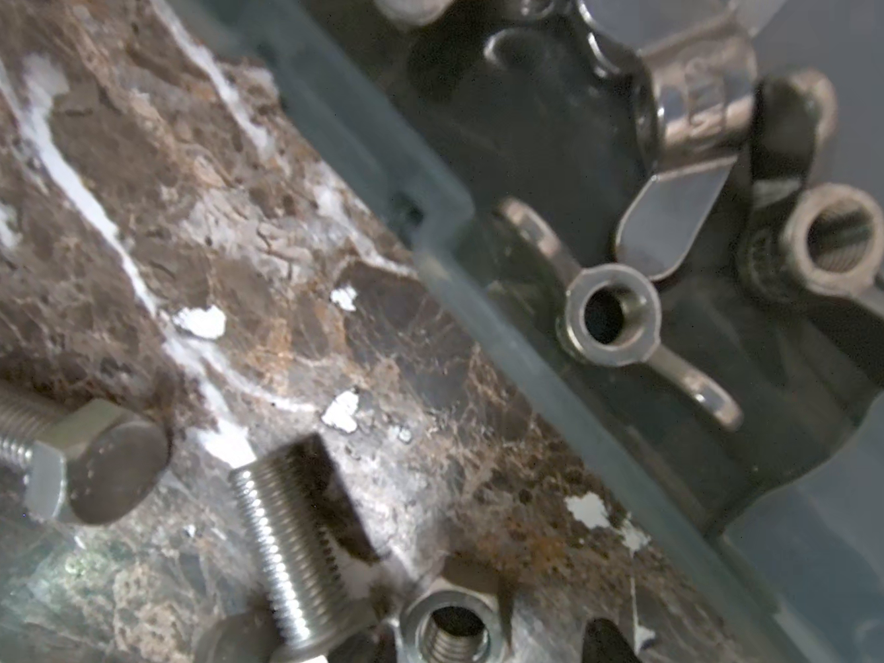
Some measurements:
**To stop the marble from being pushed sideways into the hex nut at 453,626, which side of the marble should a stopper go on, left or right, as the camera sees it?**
right

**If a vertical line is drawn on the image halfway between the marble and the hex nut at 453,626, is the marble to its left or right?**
left

